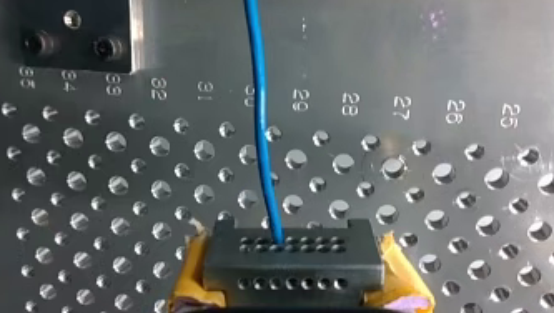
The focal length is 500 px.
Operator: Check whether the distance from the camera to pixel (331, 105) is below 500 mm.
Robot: yes
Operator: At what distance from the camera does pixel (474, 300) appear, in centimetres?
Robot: approximately 21.2 cm
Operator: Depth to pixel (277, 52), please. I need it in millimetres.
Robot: approximately 200 mm
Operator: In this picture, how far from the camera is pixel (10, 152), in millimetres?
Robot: approximately 232 mm
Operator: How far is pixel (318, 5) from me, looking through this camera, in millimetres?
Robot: approximately 193 mm
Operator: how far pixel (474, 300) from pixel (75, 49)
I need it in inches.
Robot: approximately 7.8 in
